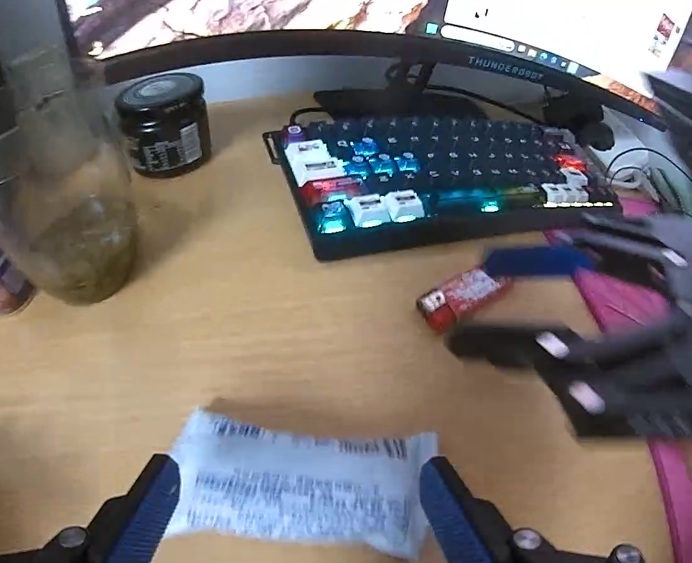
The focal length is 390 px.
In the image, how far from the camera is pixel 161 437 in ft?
0.498

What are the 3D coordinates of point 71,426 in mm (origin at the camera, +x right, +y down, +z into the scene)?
(-134, 66, 145)

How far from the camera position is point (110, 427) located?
0.149m

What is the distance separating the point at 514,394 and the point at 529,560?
5.74 inches

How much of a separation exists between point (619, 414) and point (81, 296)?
0.813ft

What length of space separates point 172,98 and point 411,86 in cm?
24.6

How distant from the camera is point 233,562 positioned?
12.4 centimetres

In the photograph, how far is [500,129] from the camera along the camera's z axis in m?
0.304

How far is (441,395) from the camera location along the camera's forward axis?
18.7 cm

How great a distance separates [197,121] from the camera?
244mm

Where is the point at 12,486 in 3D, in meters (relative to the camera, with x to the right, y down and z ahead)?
(-0.164, 0.095, 0.117)

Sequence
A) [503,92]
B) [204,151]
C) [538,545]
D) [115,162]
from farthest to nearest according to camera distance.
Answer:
[503,92] > [204,151] > [115,162] > [538,545]

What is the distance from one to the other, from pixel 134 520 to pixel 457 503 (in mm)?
80

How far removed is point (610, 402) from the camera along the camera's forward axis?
9.4cm

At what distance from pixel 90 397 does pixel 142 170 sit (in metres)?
0.171

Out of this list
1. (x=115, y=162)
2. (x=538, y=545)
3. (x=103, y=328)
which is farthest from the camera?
(x=103, y=328)

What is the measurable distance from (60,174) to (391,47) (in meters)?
0.193

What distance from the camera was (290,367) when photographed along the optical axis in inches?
7.25

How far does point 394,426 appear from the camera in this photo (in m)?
0.174

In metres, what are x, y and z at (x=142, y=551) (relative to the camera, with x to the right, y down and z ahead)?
(-0.047, 0.062, 0.065)

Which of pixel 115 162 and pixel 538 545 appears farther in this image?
pixel 115 162

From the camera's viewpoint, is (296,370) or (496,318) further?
(496,318)

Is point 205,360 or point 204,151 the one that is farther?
point 204,151
